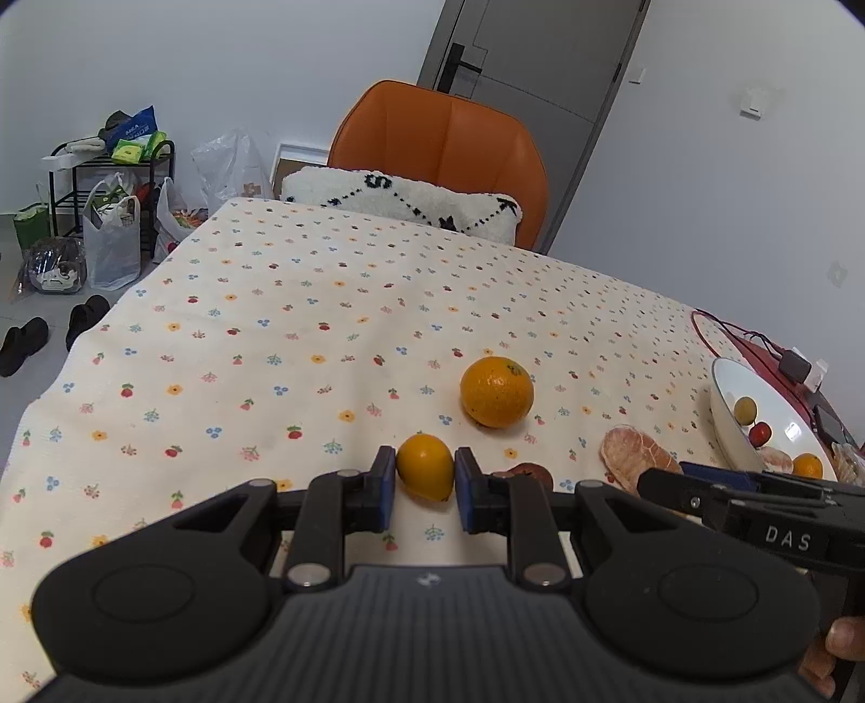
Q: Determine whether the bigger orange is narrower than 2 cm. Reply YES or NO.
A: NO
